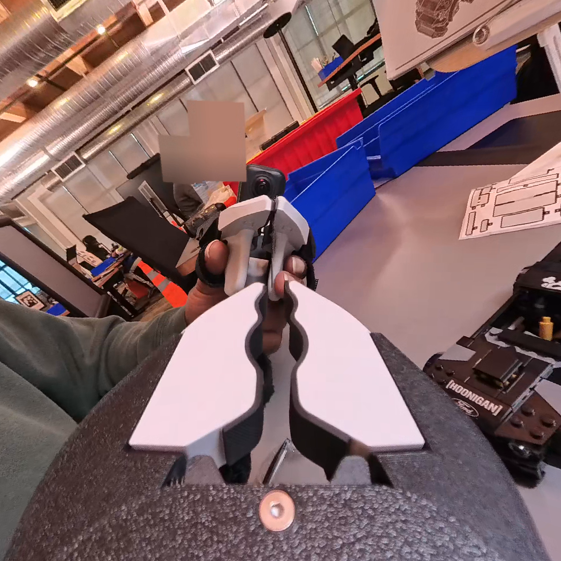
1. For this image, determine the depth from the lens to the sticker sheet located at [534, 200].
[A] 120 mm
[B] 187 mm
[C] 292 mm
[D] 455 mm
C
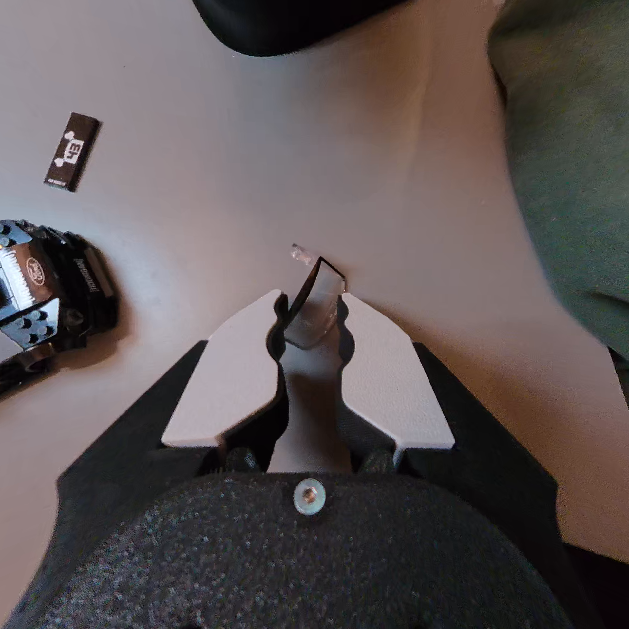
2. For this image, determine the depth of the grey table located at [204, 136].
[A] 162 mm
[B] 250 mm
A
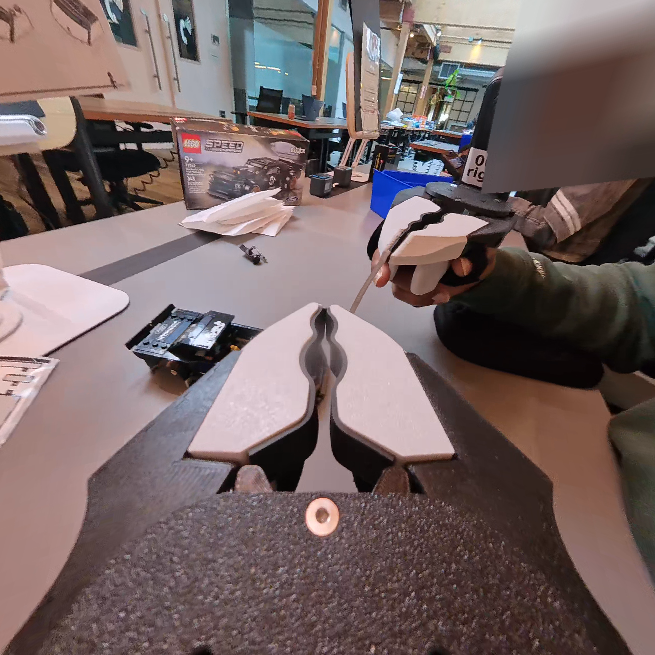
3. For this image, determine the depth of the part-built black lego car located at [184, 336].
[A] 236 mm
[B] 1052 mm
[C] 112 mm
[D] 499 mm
A
